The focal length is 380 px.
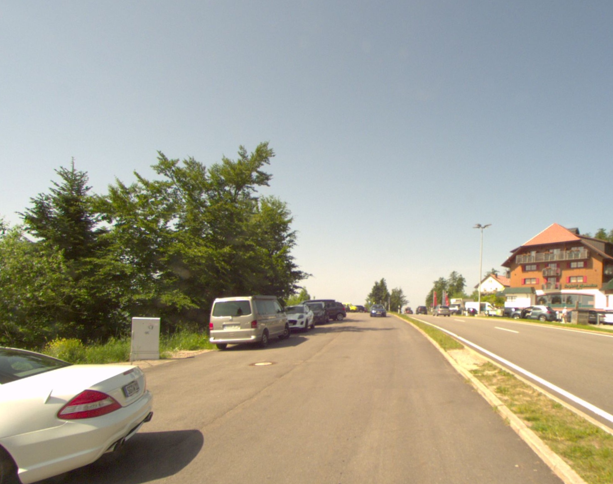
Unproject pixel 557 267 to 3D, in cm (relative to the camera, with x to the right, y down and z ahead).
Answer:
(5041, 465, 6875)

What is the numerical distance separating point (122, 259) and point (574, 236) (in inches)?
2964

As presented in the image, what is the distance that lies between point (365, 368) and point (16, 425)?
7.55m

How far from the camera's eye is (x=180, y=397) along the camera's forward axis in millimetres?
7537

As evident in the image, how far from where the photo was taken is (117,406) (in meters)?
3.88

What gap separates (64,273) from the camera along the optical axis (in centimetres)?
1509

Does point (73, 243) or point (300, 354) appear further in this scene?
point (73, 243)

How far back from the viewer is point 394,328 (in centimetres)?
2102

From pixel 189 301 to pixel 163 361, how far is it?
498cm

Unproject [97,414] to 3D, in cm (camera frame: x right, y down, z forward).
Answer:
(-182, 155, 350)

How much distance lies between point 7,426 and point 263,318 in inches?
452

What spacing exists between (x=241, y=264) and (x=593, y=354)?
51.3 feet

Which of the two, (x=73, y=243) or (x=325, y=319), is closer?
(x=73, y=243)

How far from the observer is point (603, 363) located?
8231 millimetres

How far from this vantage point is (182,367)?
1164 cm

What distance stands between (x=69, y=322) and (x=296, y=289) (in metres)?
14.4

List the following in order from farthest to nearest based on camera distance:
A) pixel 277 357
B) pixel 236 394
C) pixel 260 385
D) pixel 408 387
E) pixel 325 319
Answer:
pixel 325 319 → pixel 277 357 → pixel 260 385 → pixel 236 394 → pixel 408 387

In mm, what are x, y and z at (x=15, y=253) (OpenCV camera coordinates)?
(-8691, 512, 13408)

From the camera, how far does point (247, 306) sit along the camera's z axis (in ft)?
45.9

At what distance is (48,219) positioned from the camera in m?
17.9

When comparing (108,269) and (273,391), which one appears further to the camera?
(108,269)

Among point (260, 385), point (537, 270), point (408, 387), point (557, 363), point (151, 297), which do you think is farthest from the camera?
point (537, 270)

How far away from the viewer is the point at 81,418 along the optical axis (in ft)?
11.4
